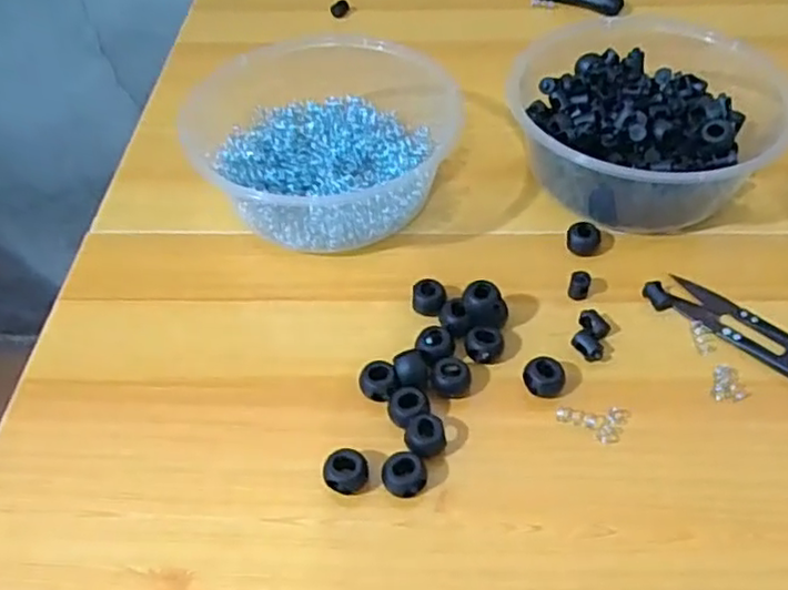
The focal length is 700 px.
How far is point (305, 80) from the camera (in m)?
0.35
